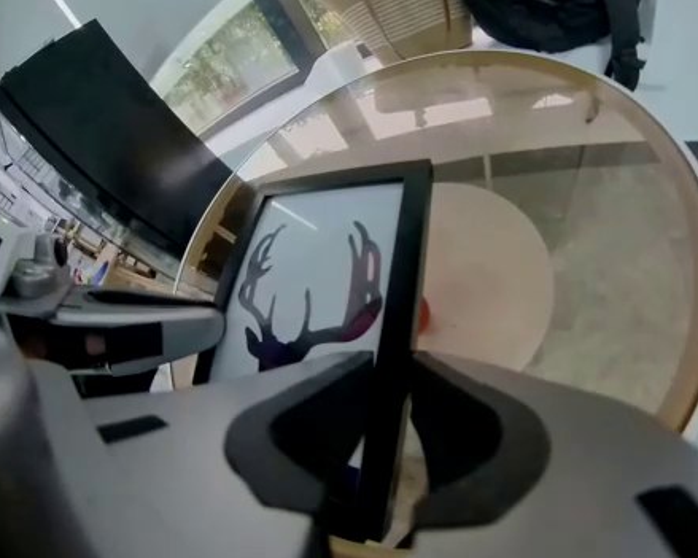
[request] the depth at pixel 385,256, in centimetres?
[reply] Pixel 385,256 sits about 12.5 centimetres away.
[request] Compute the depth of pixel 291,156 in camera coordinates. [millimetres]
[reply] Approximately 421 millimetres.
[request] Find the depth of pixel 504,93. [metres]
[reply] Pixel 504,93 sits about 0.238 metres away.
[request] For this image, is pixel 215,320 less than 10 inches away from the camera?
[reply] Yes.
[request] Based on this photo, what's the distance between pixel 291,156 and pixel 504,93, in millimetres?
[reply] Around 387 millimetres, point to point.
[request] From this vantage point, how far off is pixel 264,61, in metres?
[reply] It's about 0.832 metres away.
